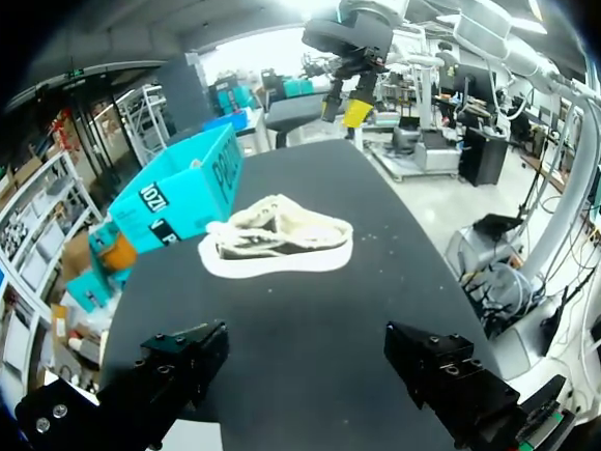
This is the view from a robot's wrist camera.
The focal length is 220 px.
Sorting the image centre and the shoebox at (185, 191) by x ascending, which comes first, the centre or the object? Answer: The object
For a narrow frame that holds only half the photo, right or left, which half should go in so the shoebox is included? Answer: Left
